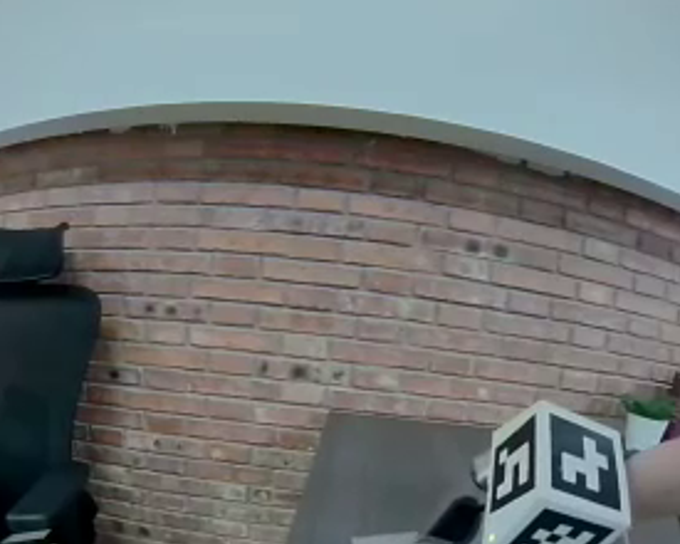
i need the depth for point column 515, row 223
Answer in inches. about 35.1 inches
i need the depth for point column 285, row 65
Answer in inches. about 32.1 inches
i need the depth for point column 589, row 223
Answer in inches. about 34.6 inches
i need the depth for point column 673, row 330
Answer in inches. about 32.6 inches
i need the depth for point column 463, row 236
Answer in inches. about 35.3 inches
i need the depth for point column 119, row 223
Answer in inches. about 38.0 inches
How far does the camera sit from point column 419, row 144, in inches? about 36.4 inches
